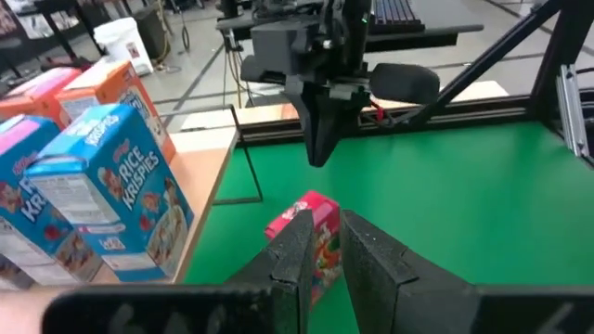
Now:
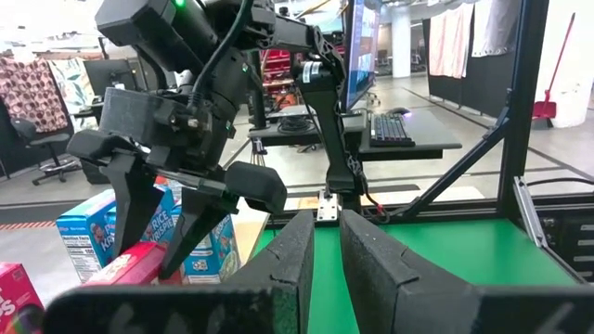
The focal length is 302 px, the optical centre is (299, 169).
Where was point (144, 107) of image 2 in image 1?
moved
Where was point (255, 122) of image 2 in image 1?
[224, 8]
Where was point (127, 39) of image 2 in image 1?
moved
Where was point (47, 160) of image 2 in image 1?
[6, 72]
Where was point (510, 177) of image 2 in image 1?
[555, 67]
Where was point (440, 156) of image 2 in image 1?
[454, 42]
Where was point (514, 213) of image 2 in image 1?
[549, 114]
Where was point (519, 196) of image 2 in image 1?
[563, 91]
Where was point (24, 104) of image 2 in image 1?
out of view
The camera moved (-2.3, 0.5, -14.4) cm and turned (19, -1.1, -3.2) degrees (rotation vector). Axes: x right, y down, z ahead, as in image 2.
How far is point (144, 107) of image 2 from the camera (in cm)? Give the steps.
Same point in image 1: it moved, so can't triangulate
Depth by eye ≈ 19.4 cm
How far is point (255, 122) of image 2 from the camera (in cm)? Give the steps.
Same point in image 1: (224, 8)
Lens distortion: small
Without the rotation = (224, 8) rotated by (-19, 1.1, 3.2) degrees = (243, 118)
Disparity in x = 243 − 255 = -12 px
Pixels from centre = 243 − 299 = -56 px
Depth = (focal length × move right − pixels from centre × move ahead) / disparity = (302 × (-2.3) − (-56) × (-14.4)) / (-12) = (-694.6 − 806.4) / (-12) = -1501 / (-12) = 125.1 cm
